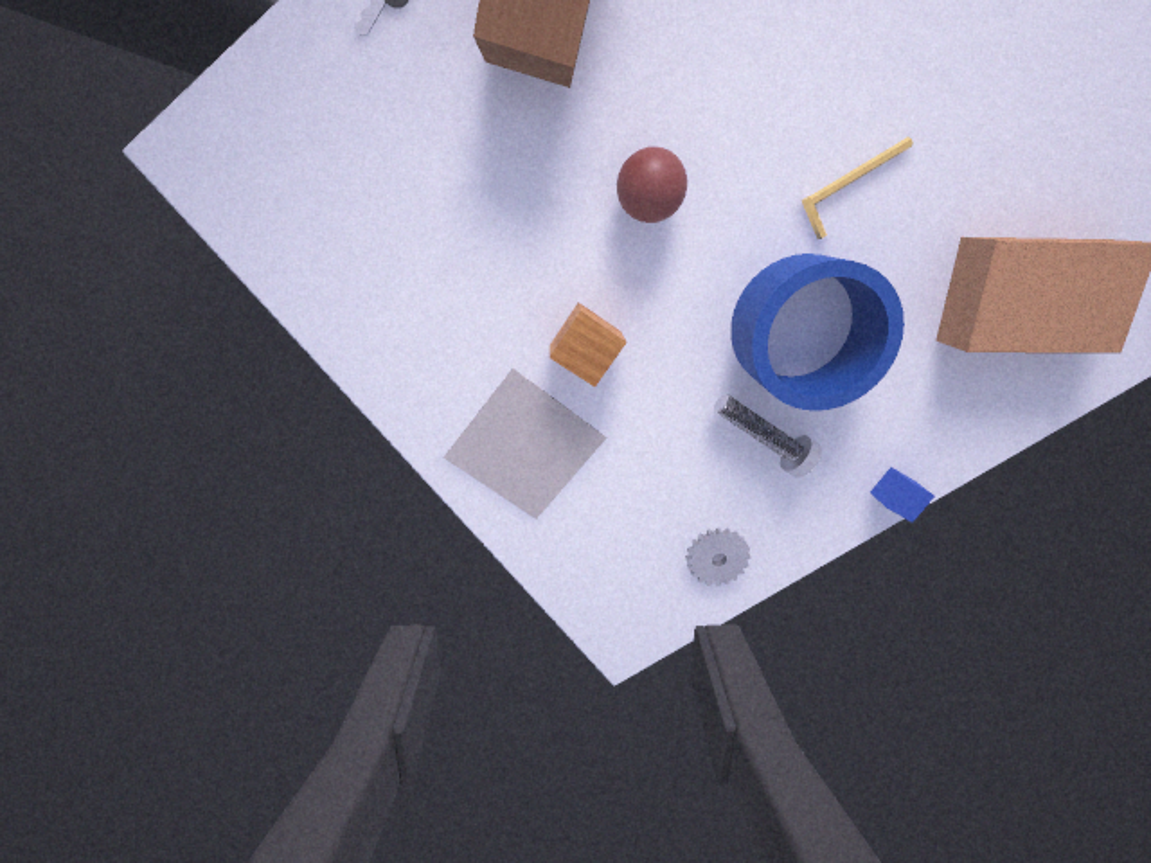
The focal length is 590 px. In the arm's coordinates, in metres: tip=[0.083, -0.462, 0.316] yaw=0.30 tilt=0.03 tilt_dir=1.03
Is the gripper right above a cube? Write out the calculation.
Cube: pixel (901, 495)
Going straight down, the gripper lands at: (556, 356)
Offset right in the picture ≈ 0.257 m
Offset up in the picture ≈ -0.108 m
Picture right, in the arm's axes = (cos(yaw), sin(yaw)) = (cos(0.30), sin(0.30)) = (0.955, 0.296)
Picture up, in the arm's axes = (-sin(yaw), cos(yaw)) = (-0.296, 0.955)
Move = offset right · picture right + offset up · picture up = 0.257 · (0.955, 0.296) + (-0.108) · (-0.296, 0.955) = (0.277, -0.027) m
New position = tip + move = (0.083, -0.462) + (0.277, -0.027) = (0.360, -0.489) m
Distance to move = √(0.277² + (-0.027)²) = 0.278 m
Lined up (within 0.02 m)? 0.278 ≥ 0.02, so no
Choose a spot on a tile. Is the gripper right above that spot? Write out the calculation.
Tile: pixel (524, 444)
Going straight down, the gripper lands at: (556, 356)
Offset right in the picture ≈ -0.023 m
Offset up in the picture ≈ -0.075 m
Picture right, in the arm's axes = (cos(yaw), sin(yaw)) = (cos(0.30), sin(0.30)) = (0.955, 0.296)
Picture up, in the arm's axes = (-sin(yaw), cos(yaw)) = (-0.296, 0.955)
Move = offset right · picture right + offset up · picture up = -0.023 · (0.955, 0.296) + (-0.075) · (-0.296, 0.955) = (0.000, -0.078) m
New position = tip + move = (0.083, -0.462) + (0.000, -0.078) = (0.083, -0.540) m
Distance to move = √(0.000² + (-0.078)²) = 0.078 m
Lined up (within 0.02 m)? 0.078 ≥ 0.02, so no
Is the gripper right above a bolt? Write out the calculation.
Bolt: pixel (792, 452)
Going straight down, the gripper lands at: (556, 356)
Offset right in the picture ≈ 0.171 m
Offset up in the picture ≈ -0.074 m
Picture right, in the arm's axes = (cos(yaw), sin(yaw)) = (cos(0.30), sin(0.30)) = (0.955, 0.296)
Picture up, in the arm's axes = (-sin(yaw), cos(yaw)) = (-0.296, 0.955)
Move = offset right · picture right + offset up · picture up = 0.171 · (0.955, 0.296) + (-0.074) · (-0.296, 0.955) = (0.185, -0.020) m
New position = tip + move = (0.083, -0.462) + (0.185, -0.020) = (0.268, -0.482) m
Distance to move = √(0.185² + (-0.020)²) = 0.186 m
Lined up (within 0.02 m)? 0.186 ≥ 0.02, so no
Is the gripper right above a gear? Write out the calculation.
Gear: pixel (713, 547)
Going straight down, the gripper lands at: (556, 356)
Offset right in the picture ≈ 0.125 m
Offset up in the picture ≈ -0.162 m
Picture right, in the arm's axes = (cos(yaw), sin(yaw)) = (cos(0.30), sin(0.30)) = (0.955, 0.296)
Picture up, in the arm's axes = (-sin(yaw), cos(yaw)) = (-0.296, 0.955)
Move = offset right · picture right + offset up · picture up = 0.125 · (0.955, 0.296) + (-0.162) · (-0.296, 0.955) = (0.167, -0.118) m
New position = tip + move = (0.083, -0.462) + (0.167, -0.118) = (0.250, -0.580) m
Distance to move = √(0.167² + (-0.118)²) = 0.204 m
Lined up (within 0.02 m)? 0.204 ≥ 0.02, so no
